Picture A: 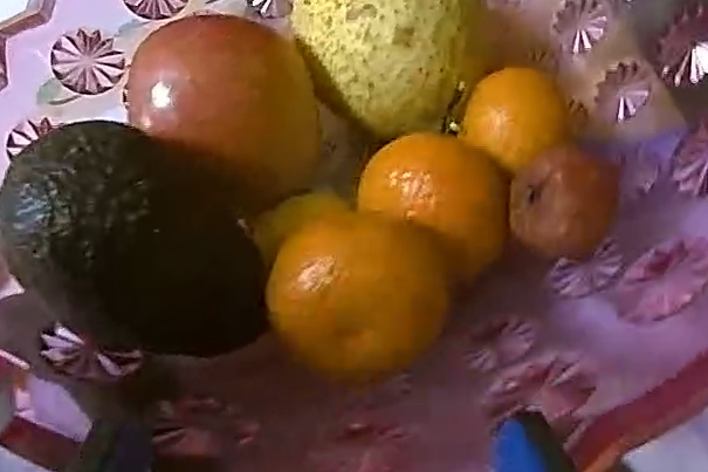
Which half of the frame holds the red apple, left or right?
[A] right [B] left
B

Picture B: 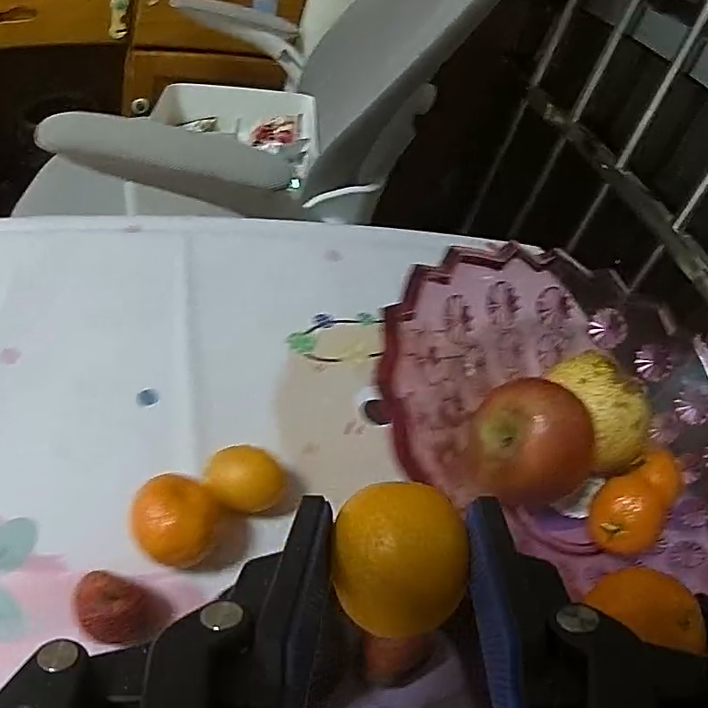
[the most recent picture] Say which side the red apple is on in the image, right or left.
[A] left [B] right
B

